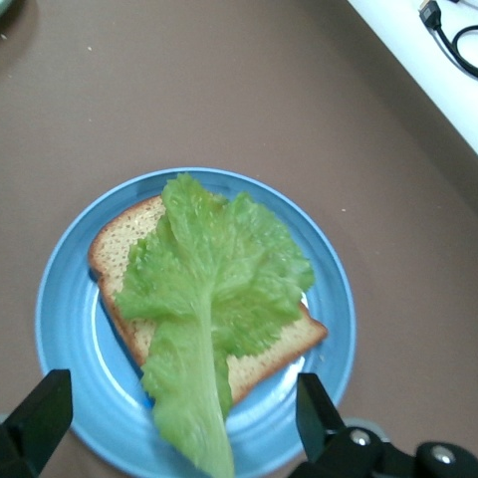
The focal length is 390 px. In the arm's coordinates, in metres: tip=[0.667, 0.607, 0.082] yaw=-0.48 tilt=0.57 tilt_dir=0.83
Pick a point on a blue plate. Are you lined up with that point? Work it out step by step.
Blue plate: pixel (76, 338)
Going straight down, the gripper lands at: (181, 385)
Gap right in the image ~ -0.060 m
Gap up in the image ~ 0.031 m
Image right, in the arm's axes = (cos(yaw), sin(yaw)) = (cos(-0.48), sin(-0.48)) = (0.887, -0.462)
Image up, in the arm's axes = (-sin(yaw), cos(yaw)) = (0.462, 0.887)
Move = gap right * image right + gap up * image up = -0.060 * (0.887, -0.462) + 0.031 * (0.462, 0.887) = (-0.039, 0.055) m
Target = tip + move = (0.667, 0.607) + (-0.039, 0.055) = (0.628, 0.662) m
Distance to move = sqrt((-0.039)**2 + 0.055**2) = 0.067 m
Lined up (within 0.02 m)? 0.067 >= 0.02, so no
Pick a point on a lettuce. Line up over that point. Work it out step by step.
Lettuce: pixel (220, 276)
Going straight down, the gripper lands at: (181, 385)
Gap right in the image ~ 0.023 m
Gap up in the image ~ 0.060 m
Image right, in the arm's axes = (cos(yaw), sin(yaw)) = (cos(-0.48), sin(-0.48)) = (0.887, -0.462)
Image up, in the arm's axes = (-sin(yaw), cos(yaw)) = (0.462, 0.887)
Move = gap right * image right + gap up * image up = 0.023 * (0.887, -0.462) + 0.060 * (0.462, 0.887) = (0.048, 0.043) m
Target = tip + move = (0.667, 0.607) + (0.048, 0.043) = (0.715, 0.650) m
Distance to move = sqrt(0.048**2 + 0.043**2) = 0.064 m
Lined up before the move (within 0.02 m)? 0.064 >= 0.02, so no
